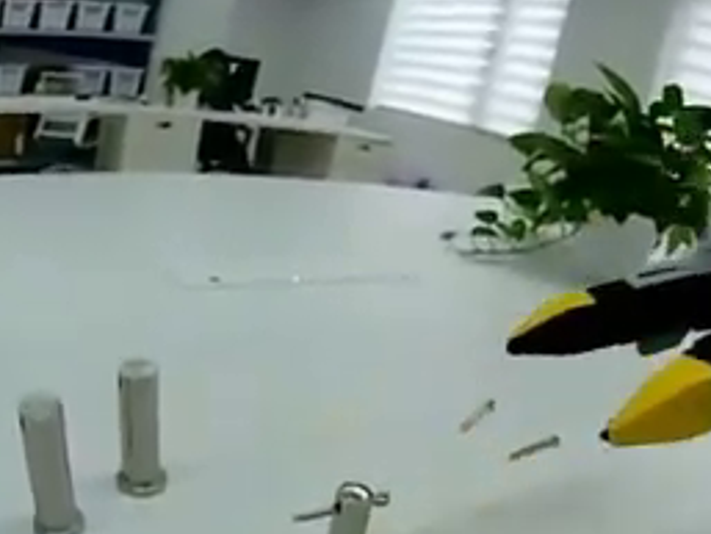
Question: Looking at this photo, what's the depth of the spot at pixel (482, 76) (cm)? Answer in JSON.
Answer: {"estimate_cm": 352.0}

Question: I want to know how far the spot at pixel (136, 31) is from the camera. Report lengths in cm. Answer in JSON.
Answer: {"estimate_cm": 463.3}

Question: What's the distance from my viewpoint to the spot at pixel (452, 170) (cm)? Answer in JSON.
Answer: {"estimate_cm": 365.5}

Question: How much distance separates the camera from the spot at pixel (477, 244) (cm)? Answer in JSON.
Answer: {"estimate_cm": 94.9}

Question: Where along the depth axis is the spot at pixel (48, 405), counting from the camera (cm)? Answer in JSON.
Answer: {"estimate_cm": 21.0}

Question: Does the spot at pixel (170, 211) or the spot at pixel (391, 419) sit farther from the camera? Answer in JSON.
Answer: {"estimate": "spot at pixel (170, 211)"}

